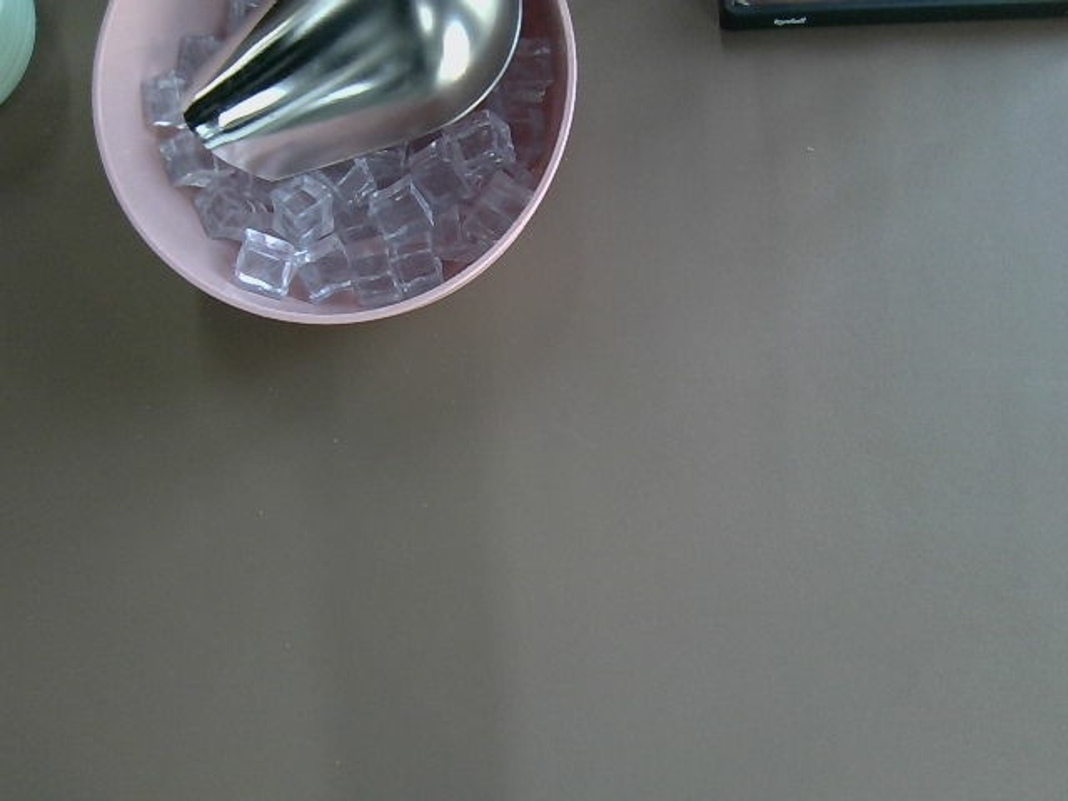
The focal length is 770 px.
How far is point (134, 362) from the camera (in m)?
0.418
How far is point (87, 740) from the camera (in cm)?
41.0
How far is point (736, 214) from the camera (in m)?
0.409
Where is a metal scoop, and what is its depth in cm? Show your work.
Position in the image: (324, 82)
Edge pixels: (191, 90), (489, 90)
Size in the image = 489 − 191 = 298 px
Real size ≈ 13.5 cm
Distance = focal length × real size ÷ size in the image = 770 × 13.5 ÷ 298 = 34.9 cm
